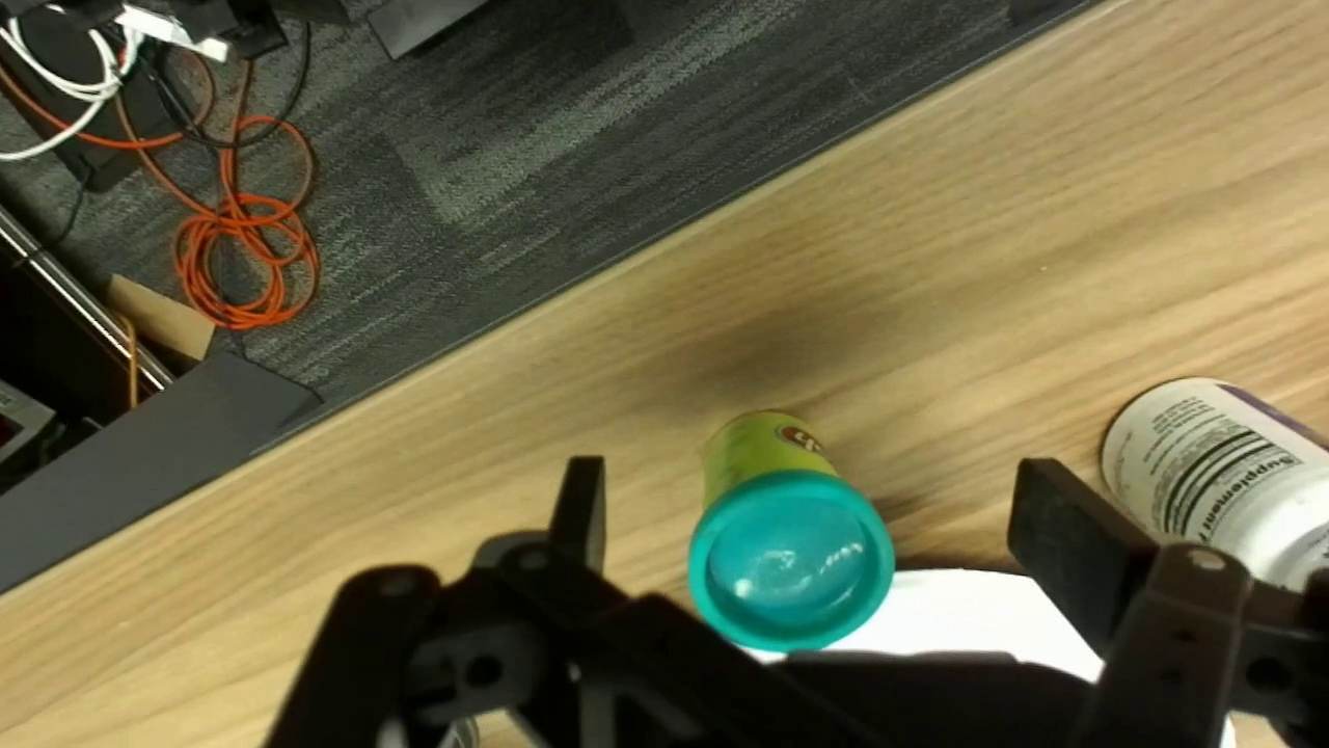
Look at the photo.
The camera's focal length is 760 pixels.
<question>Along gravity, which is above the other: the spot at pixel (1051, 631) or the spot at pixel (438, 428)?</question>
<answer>It's the spot at pixel (1051, 631).</answer>
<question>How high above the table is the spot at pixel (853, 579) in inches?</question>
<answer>It's 2.0 in up.</answer>
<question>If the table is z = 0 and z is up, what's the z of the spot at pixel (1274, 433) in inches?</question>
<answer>Its height is 1.5 in.</answer>
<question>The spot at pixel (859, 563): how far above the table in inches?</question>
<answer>Its height is 2.0 in.</answer>
